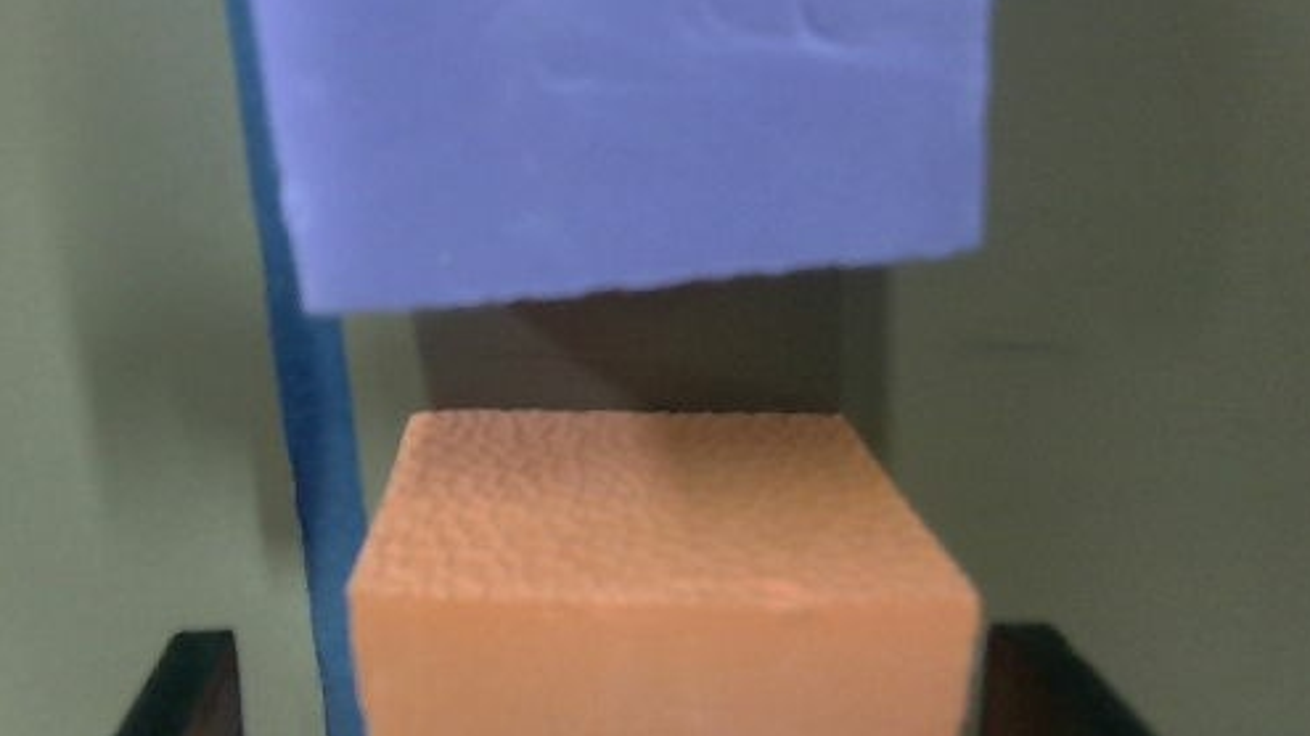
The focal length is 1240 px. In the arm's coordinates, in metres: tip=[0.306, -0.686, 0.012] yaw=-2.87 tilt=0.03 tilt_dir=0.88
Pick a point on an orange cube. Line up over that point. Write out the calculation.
Orange cube: pixel (660, 702)
Where the gripper would land: (610, 651)
Error right in the picture ~ 0.004 m
Error up in the picture ~ 0.014 m (as if seen from straight overhead; perspective puts the point's pixel below the landing spot)
Picture right, in the arm's axes = (cos(yaw), sin(yaw)) = (cos(-2.87), sin(-2.87)) = (-0.963, -0.268)
Picture up, in the arm's axes = (-sin(yaw), cos(yaw)) = (0.268, -0.963)
Move = error right * picture right + error up * picture up = 0.004 * (-0.963, -0.268) + 0.014 * (0.268, -0.963) = (0.000, -0.015) m
Target = tip + move = (0.306, -0.686) + (0.000, -0.015) = (0.306, -0.701) m
Distance to move = sqrt(0.000**2 + (-0.015)**2) = 0.015 m
Lined up before the move (within 0.02 m)? 0.015 < 0.02, so yes
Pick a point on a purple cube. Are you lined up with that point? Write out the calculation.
Purple cube: pixel (607, 14)
Where the gripper would land: (610, 651)
Error right in the picture ~ -0.001 m
Error up in the picture ~ 0.077 m
Picture right, in the arm's axes = (cos(yaw), sin(yaw)) = (cos(-2.87), sin(-2.87)) = (-0.963, -0.268)
Picture up, in the arm's axes = (-sin(yaw), cos(yaw)) = (0.268, -0.963)
Move = error right * picture right + error up * picture up = -0.001 * (-0.963, -0.268) + 0.077 * (0.268, -0.963) = (0.022, -0.074) m
Target = tip + move = (0.306, -0.686) + (0.022, -0.074) = (0.328, -0.760) m
Distance to move = sqrt(0.022**2 + (-0.074)**2) = 0.077 m
Lined up (within 0.02 m)? 0.077 >= 0.02, so no
